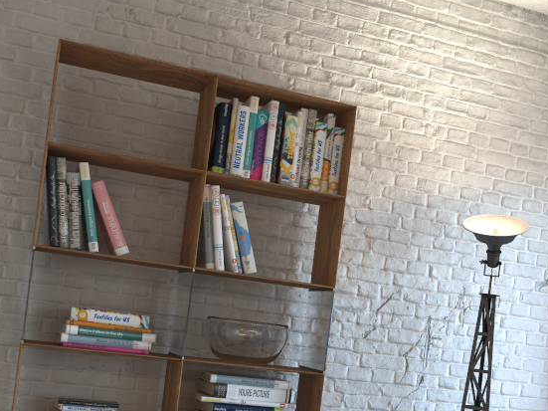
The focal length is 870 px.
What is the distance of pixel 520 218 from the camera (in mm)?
4778

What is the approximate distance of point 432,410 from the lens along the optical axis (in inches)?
178

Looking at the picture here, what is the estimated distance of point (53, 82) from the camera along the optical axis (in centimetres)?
389

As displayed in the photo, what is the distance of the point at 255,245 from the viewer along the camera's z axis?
14.2 ft

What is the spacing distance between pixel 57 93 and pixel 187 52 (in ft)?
2.09

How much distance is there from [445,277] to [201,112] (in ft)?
5.09

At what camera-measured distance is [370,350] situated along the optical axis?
4.46 metres

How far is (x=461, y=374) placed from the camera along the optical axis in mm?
4589

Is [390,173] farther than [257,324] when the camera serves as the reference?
Yes

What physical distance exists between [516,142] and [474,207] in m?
0.45

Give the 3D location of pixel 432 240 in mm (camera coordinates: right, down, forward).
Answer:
(846, 183, 4611)

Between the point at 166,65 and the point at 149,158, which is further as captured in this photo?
the point at 149,158

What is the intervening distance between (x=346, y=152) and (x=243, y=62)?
723mm

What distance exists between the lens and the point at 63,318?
3.97 metres

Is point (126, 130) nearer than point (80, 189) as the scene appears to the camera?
No

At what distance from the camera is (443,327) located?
15.0 ft

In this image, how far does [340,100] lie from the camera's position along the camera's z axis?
14.9 ft

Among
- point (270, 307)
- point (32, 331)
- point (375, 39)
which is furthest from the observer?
point (375, 39)

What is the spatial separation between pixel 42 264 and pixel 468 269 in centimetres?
219

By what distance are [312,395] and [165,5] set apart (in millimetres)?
1970

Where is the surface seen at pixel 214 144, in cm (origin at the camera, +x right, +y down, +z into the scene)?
(-26, -27, 402)

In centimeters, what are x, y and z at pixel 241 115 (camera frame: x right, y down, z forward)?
(-14, -39, 403)

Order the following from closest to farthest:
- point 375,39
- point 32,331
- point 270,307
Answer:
point 32,331 → point 270,307 → point 375,39
